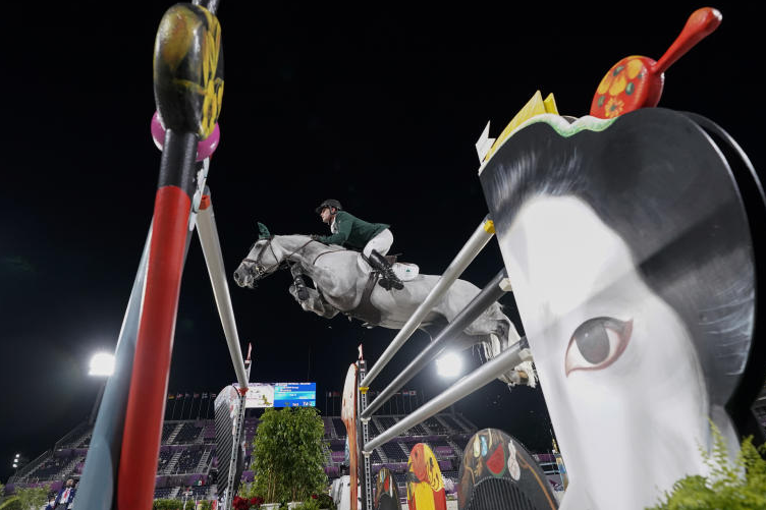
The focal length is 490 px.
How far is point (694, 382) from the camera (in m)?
1.505
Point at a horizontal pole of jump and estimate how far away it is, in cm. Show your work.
Pixel: (220, 283)
Endpoints: (204, 195), (242, 387)
Apparent span = √((242 − 204)² + (387 − 195)²) = 196 px
Actual span ≈ 111.9 cm
Distance = focal length × actual span ÷ apparent span = 490 × 111.9 ÷ 196 = 279.8 cm
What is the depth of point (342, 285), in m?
4.816
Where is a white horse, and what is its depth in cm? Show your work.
Pixel: (376, 298)
Endpoints: (250, 249), (533, 367)
Apparent span = √((533 − 250)² + (367 − 249)²) = 307 px
Actual span ≈ 308.6 cm
Distance = focal length × actual span ÷ apparent span = 490 × 308.6 ÷ 307 = 492.6 cm
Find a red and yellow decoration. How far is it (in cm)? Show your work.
Pixel: (648, 71)
Endpoints: (594, 116), (718, 12)
Apparent span = √((718 − 594)² + (116 − 12)²) = 162 px
Actual span ≈ 59.2 cm
Distance = focal length × actual span ÷ apparent span = 490 × 59.2 ÷ 162 = 179.1 cm
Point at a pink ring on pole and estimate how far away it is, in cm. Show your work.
Pixel: (203, 144)
Endpoints: (152, 130), (216, 147)
Apparent span = √((216 − 152)² + (147 − 130)²) = 66 px
Actual span ≈ 24.9 cm
Distance = focal length × actual span ÷ apparent span = 490 × 24.9 ÷ 66 = 184.9 cm
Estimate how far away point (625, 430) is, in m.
1.644
